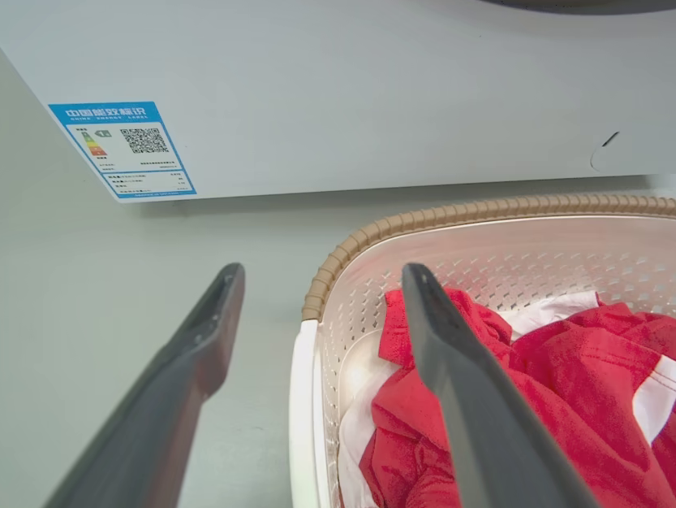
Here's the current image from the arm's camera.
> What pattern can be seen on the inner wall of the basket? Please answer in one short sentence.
The inner wall of the basket is covered with rows of small perforations.
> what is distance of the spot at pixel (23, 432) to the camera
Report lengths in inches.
About 10.1 inches
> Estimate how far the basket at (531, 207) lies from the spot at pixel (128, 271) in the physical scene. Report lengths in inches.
About 12.0 inches
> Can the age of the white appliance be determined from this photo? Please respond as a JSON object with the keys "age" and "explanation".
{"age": null, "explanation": "The photo does not show how old the white appliance is, so its age cannot be determined."}
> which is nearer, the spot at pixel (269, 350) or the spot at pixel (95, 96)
The spot at pixel (95, 96)
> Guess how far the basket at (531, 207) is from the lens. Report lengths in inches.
About 9.4 inches
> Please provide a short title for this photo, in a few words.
Gripper Above a Laundry Basket
